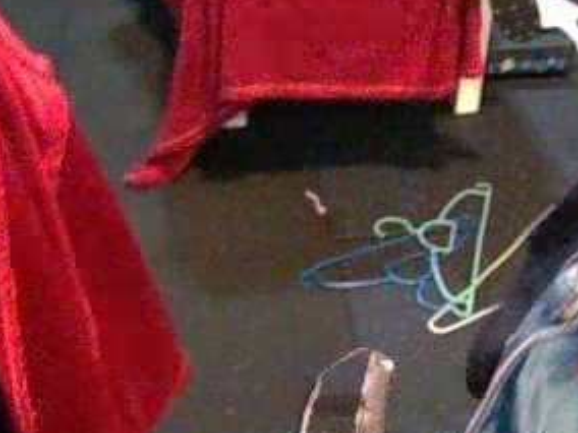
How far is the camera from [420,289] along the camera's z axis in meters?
1.267

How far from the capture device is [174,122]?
1384mm

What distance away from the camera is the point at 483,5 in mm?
1222

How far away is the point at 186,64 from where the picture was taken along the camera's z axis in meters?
1.319

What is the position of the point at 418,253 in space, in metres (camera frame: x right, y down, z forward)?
(0.209, 0.060, 1.333)

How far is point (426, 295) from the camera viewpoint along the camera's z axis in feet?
4.127

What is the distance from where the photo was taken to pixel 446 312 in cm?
122.9

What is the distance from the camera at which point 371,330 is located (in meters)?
1.209

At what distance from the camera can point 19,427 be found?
0.225 meters

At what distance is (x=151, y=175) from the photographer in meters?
1.448
